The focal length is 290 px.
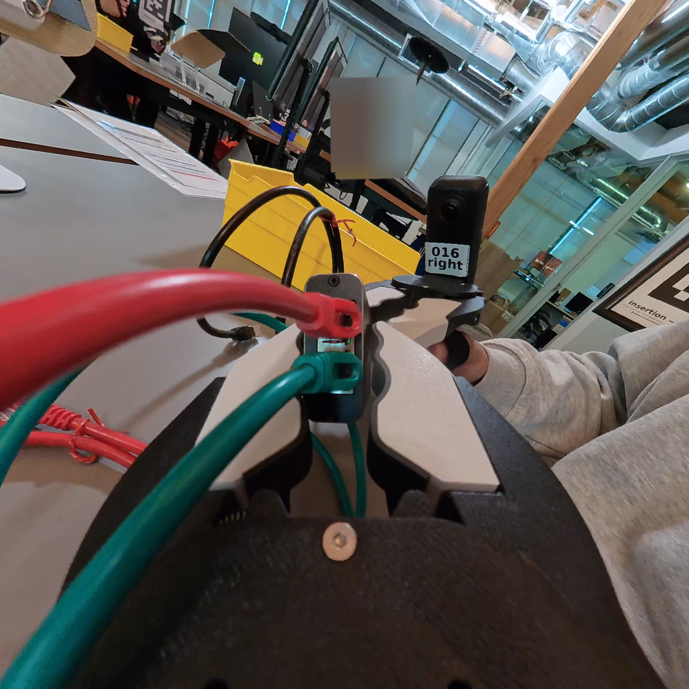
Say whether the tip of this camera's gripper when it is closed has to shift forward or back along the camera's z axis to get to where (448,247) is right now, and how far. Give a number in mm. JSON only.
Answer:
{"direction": "forward", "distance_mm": 105}

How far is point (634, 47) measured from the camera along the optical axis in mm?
2096

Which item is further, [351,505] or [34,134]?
[34,134]

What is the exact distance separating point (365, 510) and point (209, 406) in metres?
0.157

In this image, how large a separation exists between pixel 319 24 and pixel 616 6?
351.8 cm

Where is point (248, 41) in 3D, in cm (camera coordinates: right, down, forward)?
(-160.7, -508.7, 485.8)

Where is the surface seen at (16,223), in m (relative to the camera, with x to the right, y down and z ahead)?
(-0.269, -0.099, 0.237)

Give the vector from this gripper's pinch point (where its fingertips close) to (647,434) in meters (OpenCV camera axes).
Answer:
(0.249, 0.083, 0.092)

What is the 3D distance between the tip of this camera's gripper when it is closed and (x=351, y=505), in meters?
0.121

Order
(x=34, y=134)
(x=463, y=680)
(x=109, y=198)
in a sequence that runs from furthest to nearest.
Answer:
(x=34, y=134) → (x=109, y=198) → (x=463, y=680)

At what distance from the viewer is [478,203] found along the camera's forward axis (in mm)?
218

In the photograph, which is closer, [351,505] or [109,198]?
[351,505]

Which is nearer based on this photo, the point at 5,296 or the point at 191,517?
the point at 191,517

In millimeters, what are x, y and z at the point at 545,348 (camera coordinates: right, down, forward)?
(2124, 43, 3047)

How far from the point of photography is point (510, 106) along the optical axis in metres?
4.506

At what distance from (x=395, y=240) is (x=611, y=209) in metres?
5.950

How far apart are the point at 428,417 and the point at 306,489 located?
0.452ft

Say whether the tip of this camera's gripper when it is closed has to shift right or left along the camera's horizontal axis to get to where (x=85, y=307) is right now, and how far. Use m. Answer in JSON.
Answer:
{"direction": "left", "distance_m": 0.026}

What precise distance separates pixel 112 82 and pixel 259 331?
107.54 inches

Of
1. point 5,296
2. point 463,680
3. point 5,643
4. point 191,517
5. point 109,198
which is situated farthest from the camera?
point 109,198

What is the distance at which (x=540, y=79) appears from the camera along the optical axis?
3589 millimetres

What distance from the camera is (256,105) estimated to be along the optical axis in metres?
3.206

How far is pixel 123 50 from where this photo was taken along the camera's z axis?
180.0cm

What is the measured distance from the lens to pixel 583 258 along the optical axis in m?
3.341

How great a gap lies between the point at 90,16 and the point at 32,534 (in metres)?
0.403

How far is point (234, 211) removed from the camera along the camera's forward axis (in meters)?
0.369

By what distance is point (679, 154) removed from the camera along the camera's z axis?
2.655 metres
